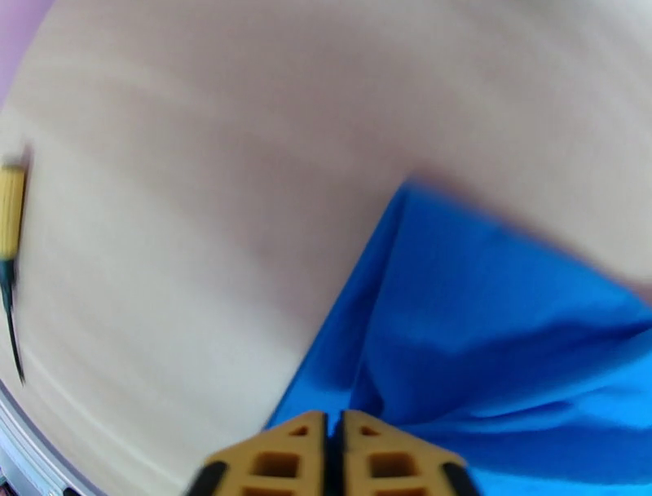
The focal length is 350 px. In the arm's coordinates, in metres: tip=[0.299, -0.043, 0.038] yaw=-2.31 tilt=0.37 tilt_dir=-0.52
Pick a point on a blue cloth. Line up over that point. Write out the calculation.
Blue cloth: at (464, 333)
Spot straight below the gripper: (343, 374)
Gap right in the image ≈ 0.045 m
Gap up in the image ≈ 0.018 m
Image right, in the arm's axes = (cos(yaw), sin(yaw)) = (cos(-2.31), sin(-2.31)) = (-0.674, -0.739)
Image up, in the arm's axes = (-sin(yaw), cos(yaw)) = (0.739, -0.674)
Move = gap right · image right + gap up · image up = 0.045 · (-0.674, -0.739) + 0.018 · (0.739, -0.674) = (-0.017, -0.045) m
Goal = tip + move = (0.299, -0.043) + (-0.017, -0.045) = (0.282, -0.088) m
Distance to move = √((-0.017)² + (-0.045)²) = 0.048 m
Lined up before the move (within 0.02 m)? 0.048 ≥ 0.02, so no
